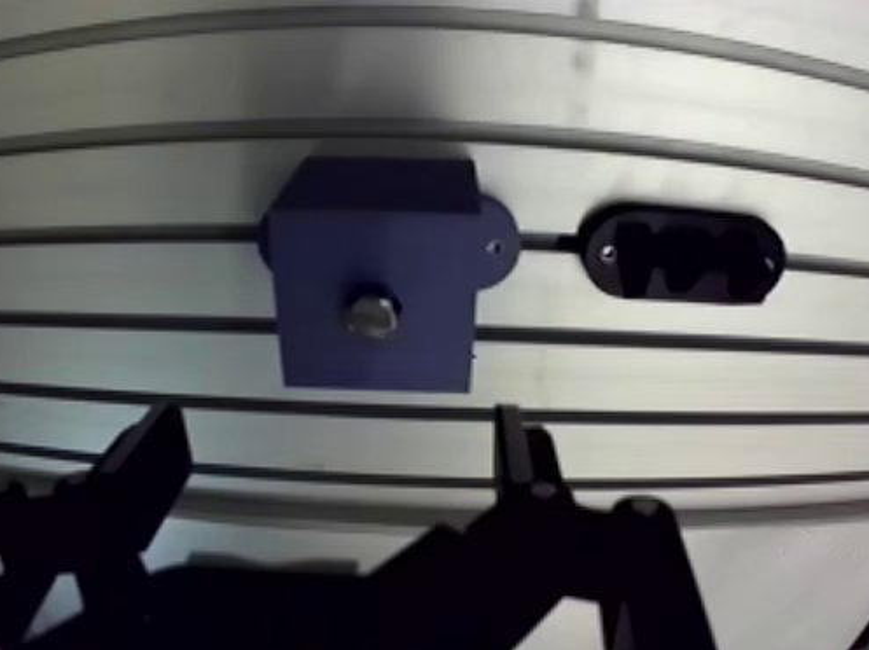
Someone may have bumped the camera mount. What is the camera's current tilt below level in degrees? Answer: Approximately 60 deg
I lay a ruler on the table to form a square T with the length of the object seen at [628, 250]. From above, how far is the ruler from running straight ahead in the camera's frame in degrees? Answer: Approximately 3 deg
